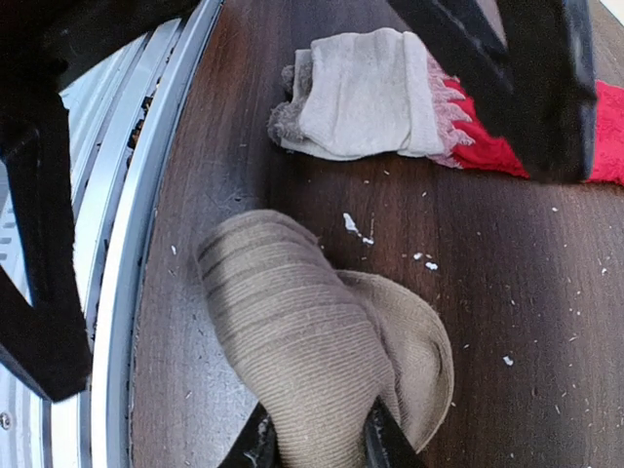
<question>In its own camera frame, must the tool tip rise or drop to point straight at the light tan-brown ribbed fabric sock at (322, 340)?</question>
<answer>Up.</answer>
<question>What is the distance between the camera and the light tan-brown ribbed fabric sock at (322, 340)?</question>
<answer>0.072 m.</answer>
